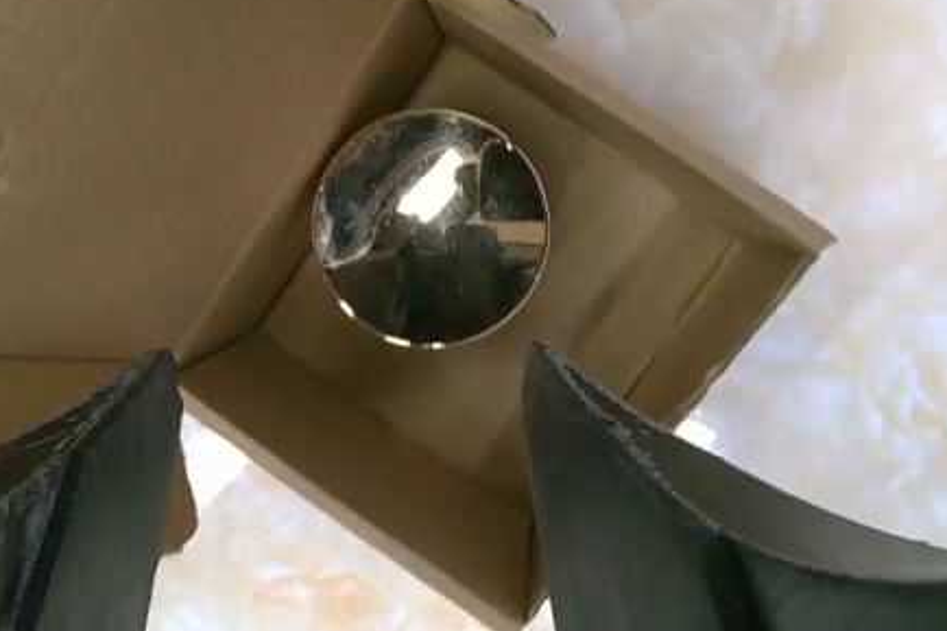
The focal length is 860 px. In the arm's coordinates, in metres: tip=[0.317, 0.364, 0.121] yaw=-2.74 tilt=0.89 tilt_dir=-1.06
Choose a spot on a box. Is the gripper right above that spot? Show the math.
Box: pixel (42, 12)
Spot straight below the gripper: (390, 339)
Offset right in the image ≈ -0.044 m
Offset up in the image ≈ 0.057 m
Image right, in the arm's axes = (cos(yaw), sin(yaw)) = (cos(-2.74), sin(-2.74)) = (-0.920, -0.391)
Image up, in the arm's axes = (-sin(yaw), cos(yaw)) = (0.391, -0.920)
Move = offset right × image right + offset up × image up = -0.044 × (-0.920, -0.391) + 0.057 × (0.391, -0.920) = (0.063, -0.035) m
New position = tip + move = (0.317, 0.364) + (0.063, -0.035) = (0.380, 0.329) m
Distance to move = √(0.063² + (-0.035)²) = 0.072 m
Lined up (within 0.02 m)? 0.072 ≥ 0.02, so no
